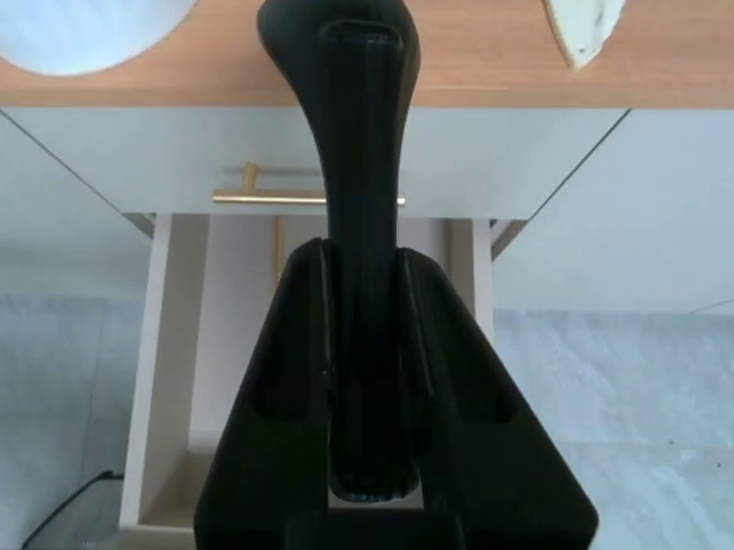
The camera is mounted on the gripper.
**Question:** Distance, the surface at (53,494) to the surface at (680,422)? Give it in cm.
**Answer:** 122.5cm

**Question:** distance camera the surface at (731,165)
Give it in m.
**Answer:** 0.450m

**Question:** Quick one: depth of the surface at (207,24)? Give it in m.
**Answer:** 0.308m

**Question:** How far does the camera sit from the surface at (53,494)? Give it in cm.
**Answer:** 99.5cm

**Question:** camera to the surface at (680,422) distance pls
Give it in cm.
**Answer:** 101.6cm

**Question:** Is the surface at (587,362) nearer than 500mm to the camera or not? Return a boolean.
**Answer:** false

